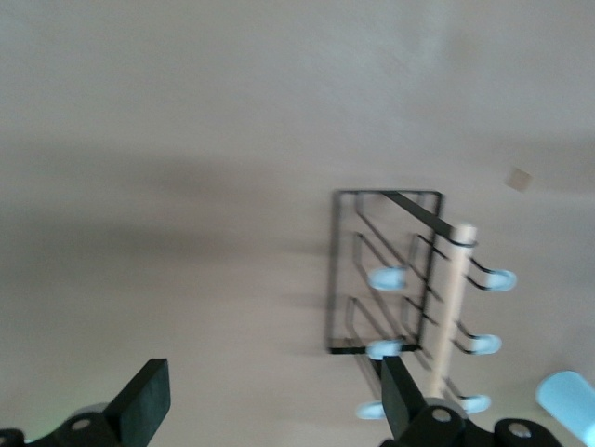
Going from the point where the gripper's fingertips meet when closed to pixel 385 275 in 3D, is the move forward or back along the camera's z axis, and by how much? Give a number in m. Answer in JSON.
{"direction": "forward", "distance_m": 0.138}

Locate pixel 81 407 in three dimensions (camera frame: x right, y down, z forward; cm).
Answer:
(-30.3, 24.9, 49.4)

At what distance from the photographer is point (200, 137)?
1.307 feet

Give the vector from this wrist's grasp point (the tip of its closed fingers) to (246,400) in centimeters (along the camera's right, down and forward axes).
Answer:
(-6.7, 18.7, 35.2)

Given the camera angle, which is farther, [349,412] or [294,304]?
[349,412]

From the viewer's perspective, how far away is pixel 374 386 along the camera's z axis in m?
0.53

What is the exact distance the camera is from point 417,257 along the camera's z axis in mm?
468

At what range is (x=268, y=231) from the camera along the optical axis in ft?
1.44

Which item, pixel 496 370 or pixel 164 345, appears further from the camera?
pixel 496 370

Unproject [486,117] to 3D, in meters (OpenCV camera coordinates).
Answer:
(0.218, -0.128, 0.418)

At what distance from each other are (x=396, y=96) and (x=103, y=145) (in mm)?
329

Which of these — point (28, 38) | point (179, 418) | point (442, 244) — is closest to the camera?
point (28, 38)

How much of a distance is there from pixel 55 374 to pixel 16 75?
14.54 inches

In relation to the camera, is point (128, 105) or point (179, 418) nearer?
point (128, 105)

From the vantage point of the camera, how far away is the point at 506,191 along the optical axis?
0.45 m

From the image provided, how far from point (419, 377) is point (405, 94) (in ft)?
1.30

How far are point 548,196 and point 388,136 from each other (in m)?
0.23

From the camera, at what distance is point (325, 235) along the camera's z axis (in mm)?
448

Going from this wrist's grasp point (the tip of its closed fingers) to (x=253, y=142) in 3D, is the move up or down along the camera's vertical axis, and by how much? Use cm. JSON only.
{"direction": "up", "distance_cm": 15.8}

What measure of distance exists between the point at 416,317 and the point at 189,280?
0.31 metres

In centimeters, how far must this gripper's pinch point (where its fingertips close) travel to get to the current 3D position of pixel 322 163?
29.2

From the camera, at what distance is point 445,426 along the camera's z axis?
0.323 ft

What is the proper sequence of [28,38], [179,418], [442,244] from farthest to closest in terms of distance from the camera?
[179,418]
[442,244]
[28,38]

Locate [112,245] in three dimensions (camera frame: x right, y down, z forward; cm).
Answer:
(-22.4, 2.1, 42.8)

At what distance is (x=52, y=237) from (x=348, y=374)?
0.42m

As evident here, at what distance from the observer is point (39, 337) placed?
0.46 meters

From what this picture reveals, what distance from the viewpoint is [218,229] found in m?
0.43
